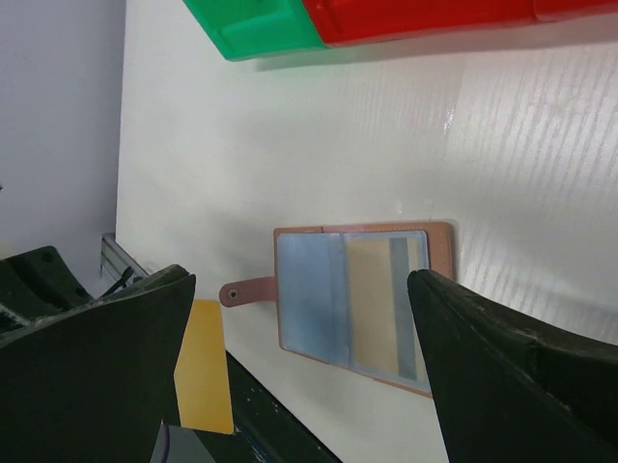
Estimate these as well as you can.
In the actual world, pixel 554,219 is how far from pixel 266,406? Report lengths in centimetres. The distance is about 28.8 cm.
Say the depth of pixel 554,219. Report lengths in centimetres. The camera is 17.3 cm from pixel 554,219.
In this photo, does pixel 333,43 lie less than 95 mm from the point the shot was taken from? No
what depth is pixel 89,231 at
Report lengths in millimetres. It's 701 mm away.
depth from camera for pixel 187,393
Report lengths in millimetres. Close to 222 mm.
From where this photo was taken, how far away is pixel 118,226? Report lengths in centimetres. I'd estimate 65.3 cm.
